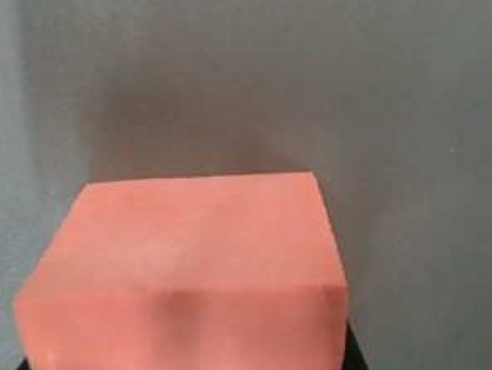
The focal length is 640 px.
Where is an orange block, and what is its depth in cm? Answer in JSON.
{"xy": [182, 304], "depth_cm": 11.2}
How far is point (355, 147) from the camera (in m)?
0.17
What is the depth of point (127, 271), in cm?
12.0
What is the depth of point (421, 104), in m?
0.17
